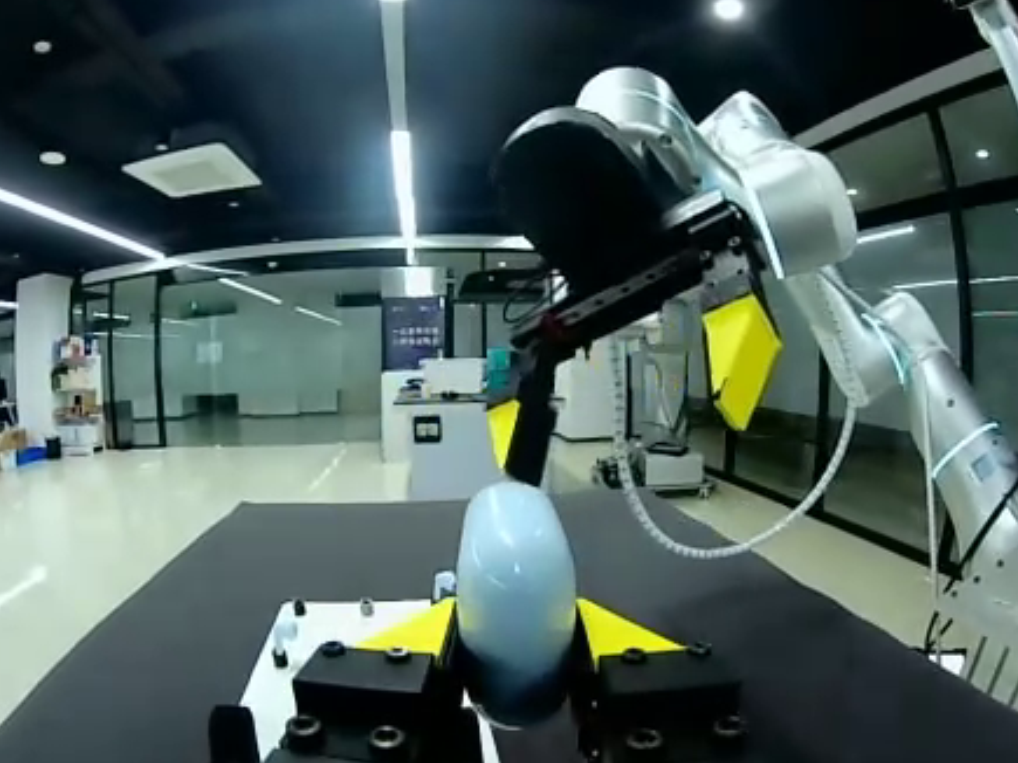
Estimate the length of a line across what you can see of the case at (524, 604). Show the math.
Real span ≈ 2.5 cm
Edge pixels: (455, 600), (577, 607)
Span in pixels = sqrt((577 - 455)^2 + (607 - 600)^2) = 122 px
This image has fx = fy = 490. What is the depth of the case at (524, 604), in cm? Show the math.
Distance from the camera = focal length * real span / span in pixels = 490 * 2.5 / 122 = 10.0 cm
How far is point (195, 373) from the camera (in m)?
4.627
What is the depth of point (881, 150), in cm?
214.9
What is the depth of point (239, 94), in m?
2.233
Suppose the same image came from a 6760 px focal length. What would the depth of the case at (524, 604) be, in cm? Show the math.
Distance from the camera = focal length * real span / span in pixels = 6760 * 2.5 / 122 = 138.5 cm
